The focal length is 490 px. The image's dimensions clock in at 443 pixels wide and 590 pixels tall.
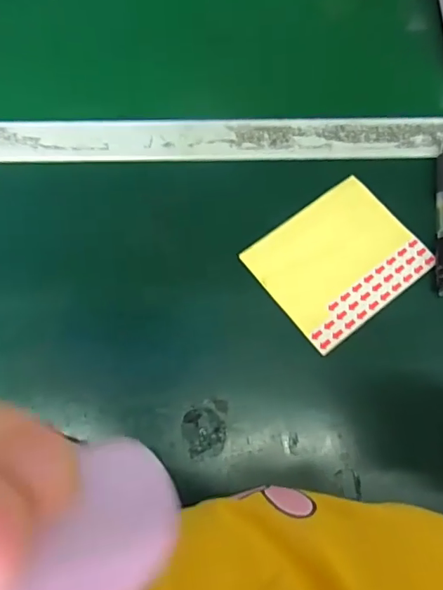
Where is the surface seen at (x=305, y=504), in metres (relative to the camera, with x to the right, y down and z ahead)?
(0.046, 0.113, 0.273)

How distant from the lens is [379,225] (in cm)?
38.9

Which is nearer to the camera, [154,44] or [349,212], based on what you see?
[349,212]

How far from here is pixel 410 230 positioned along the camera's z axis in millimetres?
388

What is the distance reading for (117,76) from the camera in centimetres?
60.4

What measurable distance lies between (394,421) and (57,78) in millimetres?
538

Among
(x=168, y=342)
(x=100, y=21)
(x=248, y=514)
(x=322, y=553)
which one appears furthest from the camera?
(x=168, y=342)

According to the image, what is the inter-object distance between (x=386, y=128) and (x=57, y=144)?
28.9 cm

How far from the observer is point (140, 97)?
0.617 m

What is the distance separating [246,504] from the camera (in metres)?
0.270

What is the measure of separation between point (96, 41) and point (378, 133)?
1.216 ft

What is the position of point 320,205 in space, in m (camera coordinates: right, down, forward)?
(0.083, -0.075, 0.401)

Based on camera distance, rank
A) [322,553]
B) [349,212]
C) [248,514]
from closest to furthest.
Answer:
1. [322,553]
2. [248,514]
3. [349,212]

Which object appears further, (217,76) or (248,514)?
(217,76)

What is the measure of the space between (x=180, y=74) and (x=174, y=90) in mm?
22

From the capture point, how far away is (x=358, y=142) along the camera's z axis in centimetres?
41.5

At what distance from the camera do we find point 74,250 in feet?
2.466

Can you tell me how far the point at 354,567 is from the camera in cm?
22.7

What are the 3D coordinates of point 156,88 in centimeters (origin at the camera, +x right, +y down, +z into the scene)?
(-8.2, -26.4, 61.7)

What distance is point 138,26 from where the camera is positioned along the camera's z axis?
0.591m

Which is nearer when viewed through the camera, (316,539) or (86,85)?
(316,539)

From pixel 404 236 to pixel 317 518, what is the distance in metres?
0.226

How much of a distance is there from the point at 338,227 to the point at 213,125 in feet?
0.469
